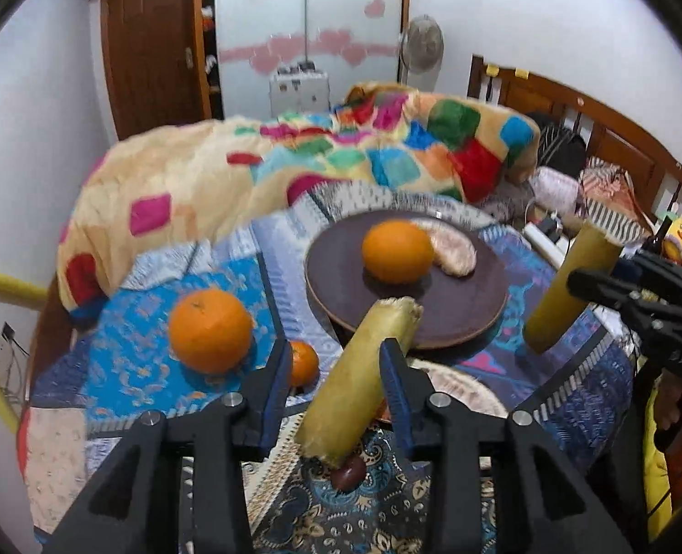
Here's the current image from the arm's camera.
Input: I need to know: is the yellow-green cut cane stalk at pixel (359, 378) nearer the camera than the round dark brown plate at pixel (469, 296) is? Yes or no?
Output: yes
Input: What is the distance between the yellow-green cut cane stalk at pixel (359, 378) and the round dark brown plate at pixel (469, 296), measured point to point? Roughly is fine.
Output: roughly 15 centimetres
Input: please estimate depth for the pale peeled citrus segment at pixel (456, 254)
Roughly is fine.
Output: roughly 26 centimetres
Input: Quick check: how far is the point at (560, 315) from the pale peeled citrus segment at pixel (456, 254)? Roughly is fine.
Output: roughly 13 centimetres
Input: How far does the point at (221, 210) lie from the point of view of this shot? Roughly is fine.
Output: roughly 44 centimetres
Input: depth of the point at (233, 205) relative to the point at (342, 378), how much more
Roughly is fine.
Output: roughly 30 centimetres
